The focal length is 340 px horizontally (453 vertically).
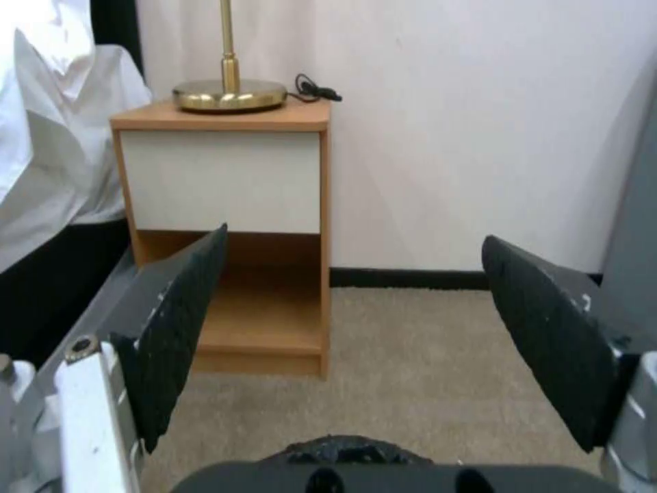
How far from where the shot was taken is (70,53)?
0.58 m

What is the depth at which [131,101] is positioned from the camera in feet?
2.56

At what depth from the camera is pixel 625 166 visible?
2.965ft

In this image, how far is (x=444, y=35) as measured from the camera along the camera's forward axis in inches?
32.61

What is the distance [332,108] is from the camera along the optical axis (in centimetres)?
89.0

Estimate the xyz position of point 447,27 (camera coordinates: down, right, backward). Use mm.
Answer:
(-408, 297, -822)

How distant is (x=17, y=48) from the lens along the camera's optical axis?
1.132 ft

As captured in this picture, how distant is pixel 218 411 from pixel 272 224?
1.033 feet

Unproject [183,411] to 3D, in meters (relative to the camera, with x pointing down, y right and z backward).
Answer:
(0.256, -0.298, -0.681)

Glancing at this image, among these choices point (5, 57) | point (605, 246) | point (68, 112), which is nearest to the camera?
point (5, 57)

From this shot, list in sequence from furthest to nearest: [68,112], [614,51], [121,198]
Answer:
[614,51], [121,198], [68,112]

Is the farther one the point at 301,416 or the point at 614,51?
the point at 614,51

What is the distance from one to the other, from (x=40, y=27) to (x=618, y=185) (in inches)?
53.81

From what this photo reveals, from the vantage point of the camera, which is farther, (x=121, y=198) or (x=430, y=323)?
(x=430, y=323)

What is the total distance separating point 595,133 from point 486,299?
439 millimetres

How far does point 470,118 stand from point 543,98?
0.19m

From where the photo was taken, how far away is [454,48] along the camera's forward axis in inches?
32.90

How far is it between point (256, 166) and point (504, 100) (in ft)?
2.21

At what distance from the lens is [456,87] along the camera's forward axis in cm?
86.2

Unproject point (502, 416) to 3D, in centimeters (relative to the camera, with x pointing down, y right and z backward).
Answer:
(26.7, 36.5, -68.8)

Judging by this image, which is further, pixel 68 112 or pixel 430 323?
pixel 430 323

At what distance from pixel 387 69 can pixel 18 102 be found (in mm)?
739

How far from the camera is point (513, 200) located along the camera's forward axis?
37.22 inches
